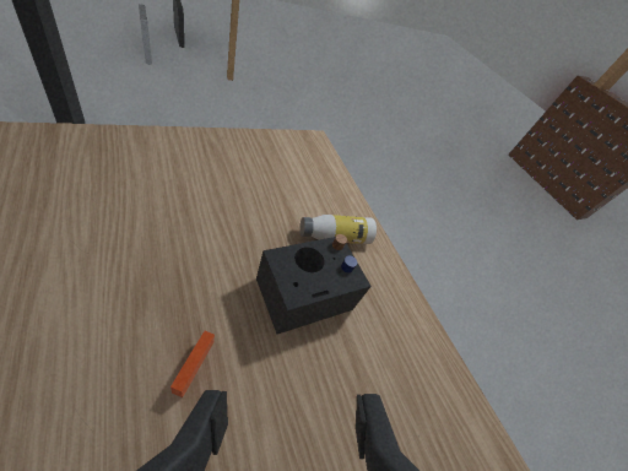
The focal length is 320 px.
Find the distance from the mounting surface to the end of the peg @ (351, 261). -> 0.6 in.
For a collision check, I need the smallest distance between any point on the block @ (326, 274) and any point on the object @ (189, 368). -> 2.8 in.
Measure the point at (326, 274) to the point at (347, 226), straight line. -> 4.8 in.
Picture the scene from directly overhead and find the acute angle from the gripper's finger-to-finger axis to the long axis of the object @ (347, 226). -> 10°.
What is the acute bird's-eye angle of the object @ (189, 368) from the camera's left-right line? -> 72°.
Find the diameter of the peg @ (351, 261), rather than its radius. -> 0.6 in.
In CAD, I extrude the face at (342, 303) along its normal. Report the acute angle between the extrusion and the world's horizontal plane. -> 0°.
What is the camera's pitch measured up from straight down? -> 43°.
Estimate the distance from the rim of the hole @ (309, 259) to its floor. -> 1.4 in.
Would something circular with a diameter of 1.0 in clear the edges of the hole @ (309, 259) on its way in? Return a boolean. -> True
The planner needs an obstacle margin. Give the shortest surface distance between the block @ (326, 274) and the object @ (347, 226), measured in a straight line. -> 1.1 in.
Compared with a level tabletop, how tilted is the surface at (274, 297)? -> 90°.
